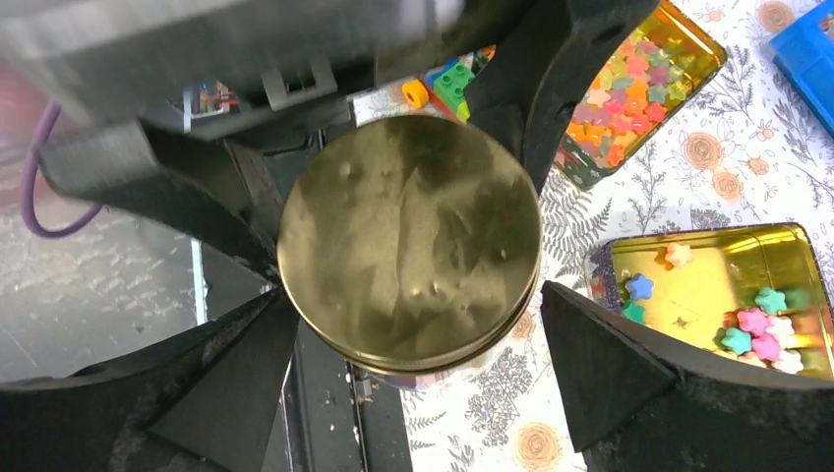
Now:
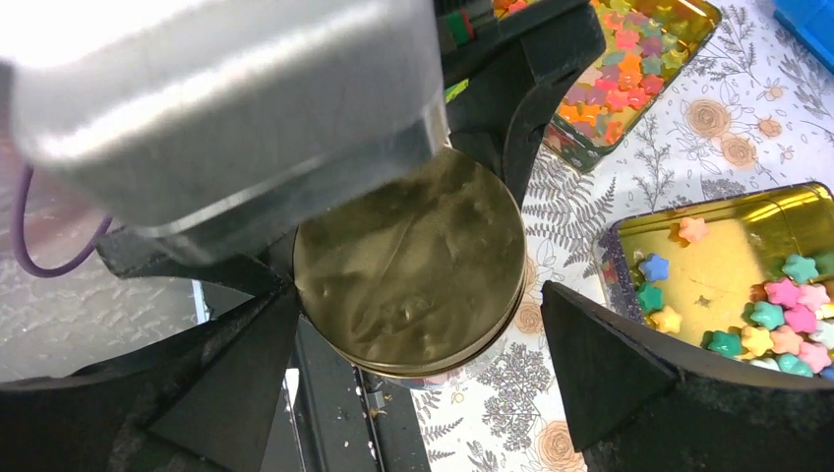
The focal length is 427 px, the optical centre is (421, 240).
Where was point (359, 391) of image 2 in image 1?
[348, 379]
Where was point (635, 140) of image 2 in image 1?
[634, 164]
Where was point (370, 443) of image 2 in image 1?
[355, 429]
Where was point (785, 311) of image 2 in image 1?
[753, 338]
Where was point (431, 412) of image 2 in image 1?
[416, 404]
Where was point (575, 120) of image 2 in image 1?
[581, 138]
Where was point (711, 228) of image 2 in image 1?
[695, 255]
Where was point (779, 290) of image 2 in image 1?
[750, 319]
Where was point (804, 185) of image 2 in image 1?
[783, 224]
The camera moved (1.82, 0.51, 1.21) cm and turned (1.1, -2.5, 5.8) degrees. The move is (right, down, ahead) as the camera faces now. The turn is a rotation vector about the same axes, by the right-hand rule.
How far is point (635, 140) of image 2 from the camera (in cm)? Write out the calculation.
Same point in image 1: (634, 164)
Lens distortion: small
Without the rotation = (634, 164) rotated by (-1.1, 2.5, -5.8) degrees = (648, 148)
Disparity in x = 648 - 635 = 13 px
Pixels from centre = 648 - 421 = 227 px
Depth = (focal length · move right - pixels from centre · move ahead) / disparity = (427 · 1.82 - 227 · 1.21) / 13 = (777.14 - 274.67) / 13 = 502.47 / 13 = 38.7 cm
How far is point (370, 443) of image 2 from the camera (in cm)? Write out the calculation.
Same point in image 1: (355, 429)
Lens distortion: small
Without the rotation = (355, 429) rotated by (-1.1, 2.5, -5.8) degrees = (393, 443)
Disparity in x = 393 - 370 = 23 px
Pixels from centre = 393 - 421 = -28 px
Depth = (focal length · move right - pixels from centre · move ahead) / disparity = (427 · 1.82 - (-28) · 1.21) / 23 = (777.14 - (-33.88)) / 23 = 811.02 / 23 = 35.3 cm
